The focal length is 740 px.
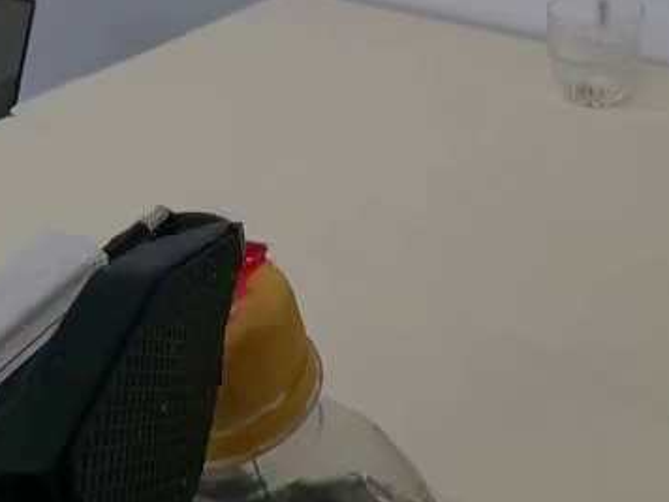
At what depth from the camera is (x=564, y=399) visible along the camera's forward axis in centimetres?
36.8

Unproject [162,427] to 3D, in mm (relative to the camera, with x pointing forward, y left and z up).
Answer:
(78, 17, -17)

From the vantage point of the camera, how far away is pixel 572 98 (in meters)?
0.60

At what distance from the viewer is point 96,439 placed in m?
0.07

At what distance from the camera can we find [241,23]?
84.9cm

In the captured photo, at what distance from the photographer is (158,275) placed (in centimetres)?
7.9

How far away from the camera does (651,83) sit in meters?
0.62

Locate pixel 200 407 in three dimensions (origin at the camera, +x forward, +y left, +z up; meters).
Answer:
(0.089, 0.015, -0.018)

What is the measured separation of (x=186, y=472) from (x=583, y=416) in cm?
31.1

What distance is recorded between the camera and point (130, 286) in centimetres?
7.7

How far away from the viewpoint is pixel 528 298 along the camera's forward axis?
1.404ft

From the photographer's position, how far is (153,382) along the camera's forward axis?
75 mm

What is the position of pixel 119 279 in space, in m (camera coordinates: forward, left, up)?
(0.079, 0.022, -0.003)
